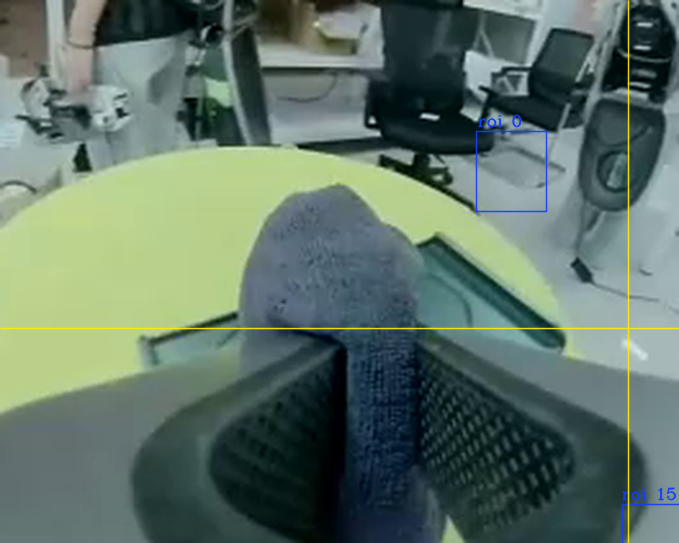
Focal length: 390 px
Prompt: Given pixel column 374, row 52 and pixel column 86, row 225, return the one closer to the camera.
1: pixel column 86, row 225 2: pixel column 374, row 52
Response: 1

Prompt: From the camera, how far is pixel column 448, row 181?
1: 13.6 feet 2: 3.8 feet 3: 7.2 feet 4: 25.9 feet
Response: 3

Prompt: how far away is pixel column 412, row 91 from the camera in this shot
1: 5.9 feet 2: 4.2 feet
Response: 1

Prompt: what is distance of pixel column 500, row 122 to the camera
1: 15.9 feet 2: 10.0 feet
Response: 2

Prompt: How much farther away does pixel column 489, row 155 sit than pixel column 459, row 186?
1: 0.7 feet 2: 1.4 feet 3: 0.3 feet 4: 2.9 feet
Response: 2

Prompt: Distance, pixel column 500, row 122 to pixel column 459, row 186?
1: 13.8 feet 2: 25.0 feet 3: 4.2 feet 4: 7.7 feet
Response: 3

